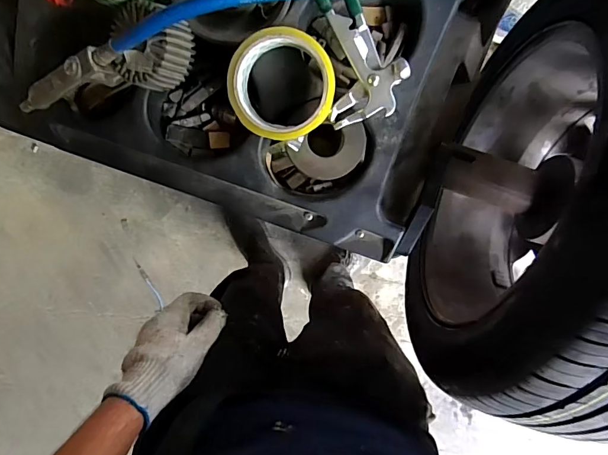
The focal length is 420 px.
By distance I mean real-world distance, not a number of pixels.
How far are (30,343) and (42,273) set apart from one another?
0.263 metres

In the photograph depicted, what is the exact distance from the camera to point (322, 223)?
0.460 m

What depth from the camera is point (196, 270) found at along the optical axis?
1.303 m

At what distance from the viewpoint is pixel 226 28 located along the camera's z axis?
398 mm

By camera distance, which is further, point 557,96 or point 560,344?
point 557,96

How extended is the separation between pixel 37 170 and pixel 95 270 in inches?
14.13

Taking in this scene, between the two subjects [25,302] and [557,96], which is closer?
[557,96]

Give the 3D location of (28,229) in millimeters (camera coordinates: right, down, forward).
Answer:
(-886, 6, 1329)

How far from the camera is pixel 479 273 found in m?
0.741

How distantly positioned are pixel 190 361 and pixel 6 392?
142.6 cm

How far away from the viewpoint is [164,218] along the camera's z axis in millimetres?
1293

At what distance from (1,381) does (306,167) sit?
5.182ft

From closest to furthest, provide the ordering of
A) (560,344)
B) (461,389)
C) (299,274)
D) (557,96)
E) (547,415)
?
(560,344)
(547,415)
(461,389)
(557,96)
(299,274)

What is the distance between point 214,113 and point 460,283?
1.668 ft

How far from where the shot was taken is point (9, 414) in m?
1.468

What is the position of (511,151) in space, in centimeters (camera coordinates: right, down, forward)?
(37.9, -13.9, 76.7)

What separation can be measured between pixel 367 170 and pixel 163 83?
0.710ft

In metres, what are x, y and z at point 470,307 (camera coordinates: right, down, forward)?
(0.253, 0.122, 0.641)

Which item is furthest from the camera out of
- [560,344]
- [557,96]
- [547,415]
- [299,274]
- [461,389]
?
[299,274]

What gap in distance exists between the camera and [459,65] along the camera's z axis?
0.470m

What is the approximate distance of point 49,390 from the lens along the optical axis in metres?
1.414

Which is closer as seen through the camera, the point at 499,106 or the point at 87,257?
the point at 499,106

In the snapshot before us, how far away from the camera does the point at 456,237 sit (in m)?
0.776
